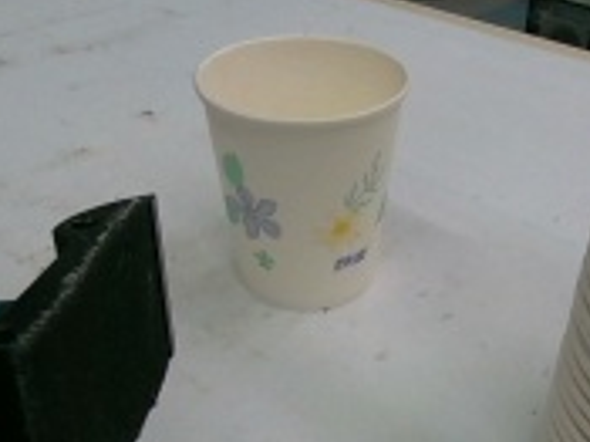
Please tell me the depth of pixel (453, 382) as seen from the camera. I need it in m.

The camera is 0.235 m from pixel (453, 382).

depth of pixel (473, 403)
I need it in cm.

The depth is 22.7 cm.

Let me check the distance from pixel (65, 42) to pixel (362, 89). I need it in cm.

roughly 30.2 cm

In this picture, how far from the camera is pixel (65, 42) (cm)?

It's 50.9 cm away.

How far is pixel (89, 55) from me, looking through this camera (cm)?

48.6 cm or so.

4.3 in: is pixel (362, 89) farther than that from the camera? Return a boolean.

true

